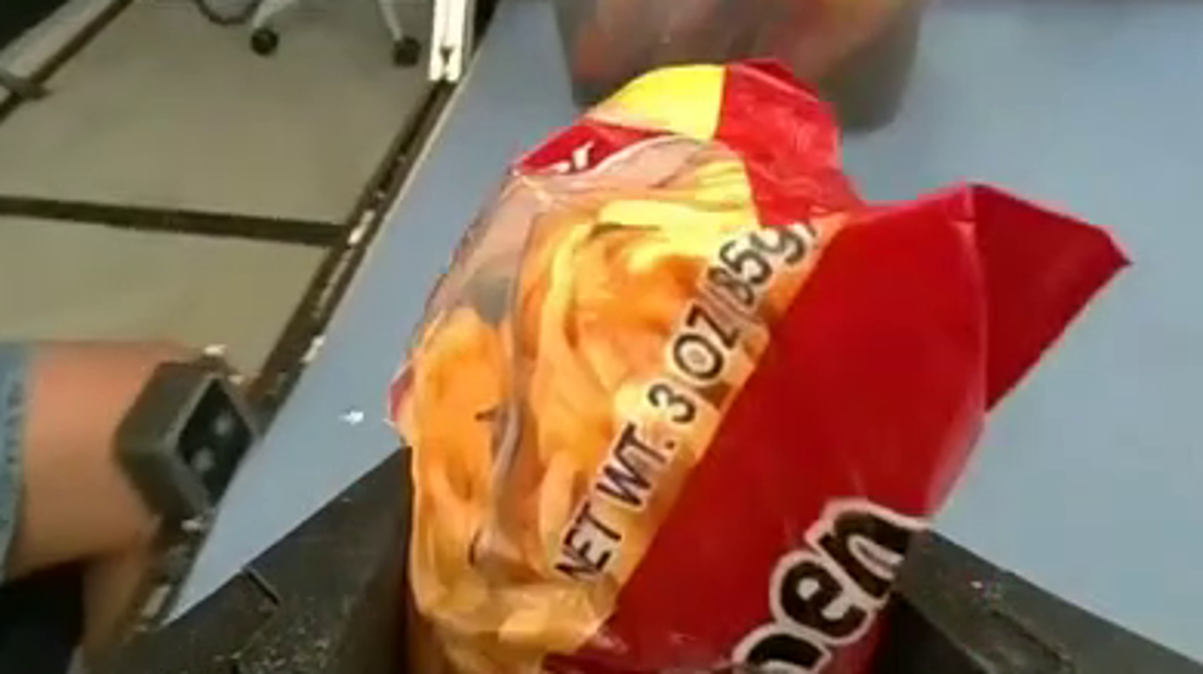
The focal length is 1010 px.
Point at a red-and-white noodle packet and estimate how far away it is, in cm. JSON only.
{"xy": [693, 460], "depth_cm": 7.0}
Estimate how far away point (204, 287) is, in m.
1.785
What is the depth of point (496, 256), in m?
0.089
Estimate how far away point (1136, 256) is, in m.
0.435
